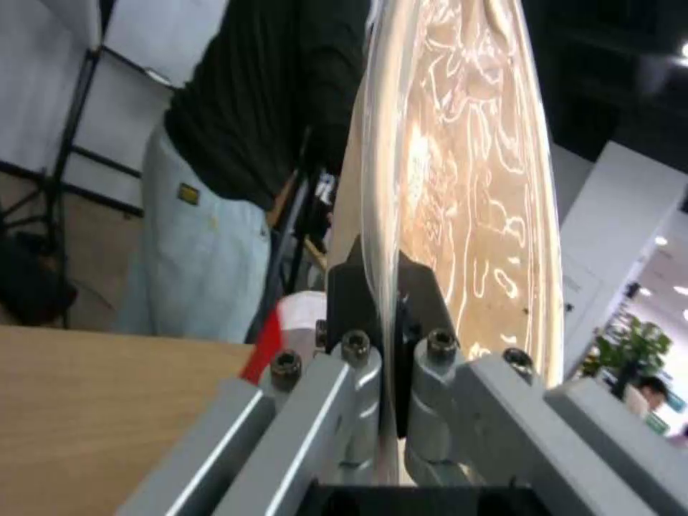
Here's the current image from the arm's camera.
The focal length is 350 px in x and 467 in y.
Operator: Tell me the distance from the viewpoint to the bowl at x=472, y=180. Give it in m.
Robot: 0.190 m
Operator: What is the distance between the camera and the spot at pixel x=662, y=311, in m?
Robot: 4.502 m
Operator: Camera distance of the spot at pixel x=39, y=483, in m?
Robot: 0.341 m
Operator: depth from camera for the spot at pixel x=537, y=248
Give it in m.
Robot: 0.187 m
Operator: For this image, determine the depth of the spot at pixel x=108, y=151. Give it in m.
Robot: 2.332 m
Operator: From where the camera sits, does the spot at pixel x=26, y=104 lie nearer than the spot at pixel x=296, y=164? Write 1 for yes and 0 for no.
Robot: 0
Operator: I'd like the distance from the camera to the spot at pixel x=188, y=357. Give it in m.
Robot: 0.606 m
